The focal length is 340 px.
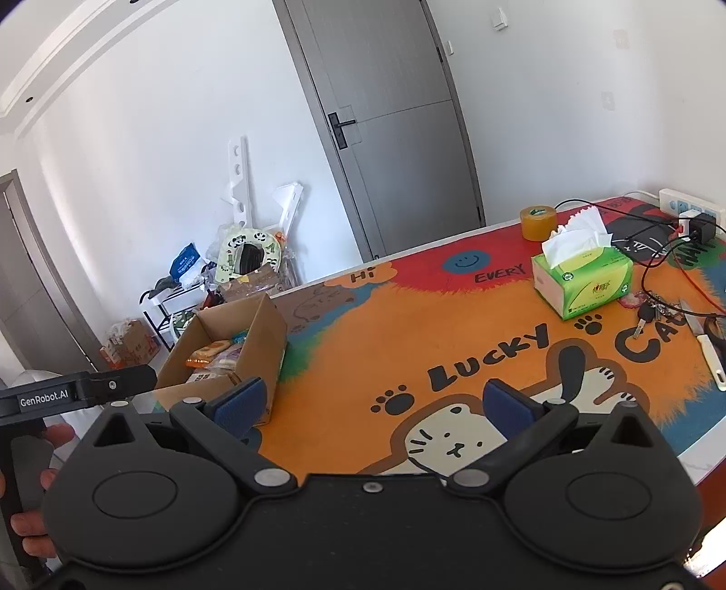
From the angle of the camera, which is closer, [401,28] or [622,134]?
[622,134]

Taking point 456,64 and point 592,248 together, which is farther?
point 456,64

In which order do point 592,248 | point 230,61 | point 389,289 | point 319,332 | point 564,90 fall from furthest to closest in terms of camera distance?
point 230,61
point 564,90
point 389,289
point 319,332
point 592,248

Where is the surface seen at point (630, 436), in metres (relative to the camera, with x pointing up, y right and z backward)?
(-0.036, 0.069, -0.065)

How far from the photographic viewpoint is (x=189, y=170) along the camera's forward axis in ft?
6.009

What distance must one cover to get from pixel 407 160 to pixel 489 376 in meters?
1.835

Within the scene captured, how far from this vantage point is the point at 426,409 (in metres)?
0.374

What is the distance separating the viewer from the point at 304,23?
147.7 cm

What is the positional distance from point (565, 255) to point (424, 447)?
1.032ft

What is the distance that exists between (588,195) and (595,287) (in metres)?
0.756

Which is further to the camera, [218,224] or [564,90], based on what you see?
[218,224]

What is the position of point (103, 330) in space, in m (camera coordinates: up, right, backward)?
(-0.261, -2.331, -2.243)

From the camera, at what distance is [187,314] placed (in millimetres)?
1934

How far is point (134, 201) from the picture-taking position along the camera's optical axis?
1861mm

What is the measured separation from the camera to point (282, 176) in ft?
6.331

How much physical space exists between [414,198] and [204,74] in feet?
5.195

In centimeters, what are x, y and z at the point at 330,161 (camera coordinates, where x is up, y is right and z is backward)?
(83.4, -25.4, -191.6)

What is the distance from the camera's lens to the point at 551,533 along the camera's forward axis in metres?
0.038

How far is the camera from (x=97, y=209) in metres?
1.834

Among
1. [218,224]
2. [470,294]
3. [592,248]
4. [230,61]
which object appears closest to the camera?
[592,248]

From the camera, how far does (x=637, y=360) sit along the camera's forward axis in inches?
12.28

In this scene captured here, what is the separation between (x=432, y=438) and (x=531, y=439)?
294 mm

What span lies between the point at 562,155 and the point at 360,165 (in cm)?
125.0
